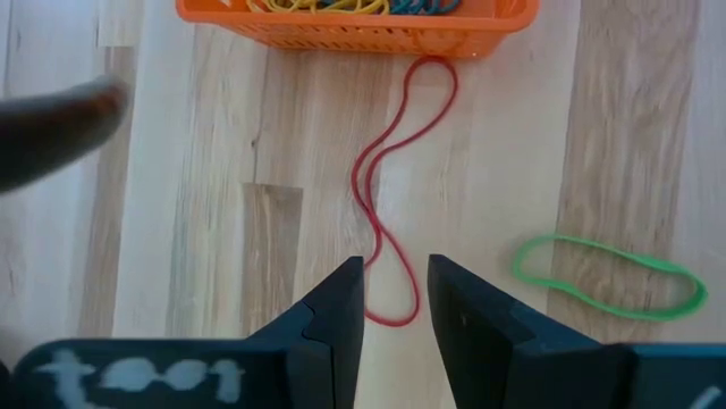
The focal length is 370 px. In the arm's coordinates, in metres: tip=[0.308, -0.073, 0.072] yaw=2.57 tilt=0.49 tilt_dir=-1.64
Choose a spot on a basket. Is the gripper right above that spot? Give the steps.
Basket: pixel (465, 33)
Where the gripper would land: (425, 257)
Offset right in the picture ≈ 0.022 m
Offset up in the picture ≈ 0.088 m
Picture right, in the arm's axes = (cos(yaw), sin(yaw)) = (cos(2.57), sin(2.57)) = (-0.841, 0.541)
Picture up, in the arm's axes = (-sin(yaw), cos(yaw)) = (-0.541, -0.841)
Move = offset right × picture right + offset up × picture up = 0.022 × (-0.841, 0.541) + 0.088 × (-0.541, -0.841) = (-0.066, -0.062) m
Goal = tip + move = (0.308, -0.073) + (-0.066, -0.062) = (0.242, -0.135) m
Length of the move = √((-0.066)² + (-0.062)²) = 0.091 m
Lined up (within 0.02 m)? 0.091 ≥ 0.02, so no
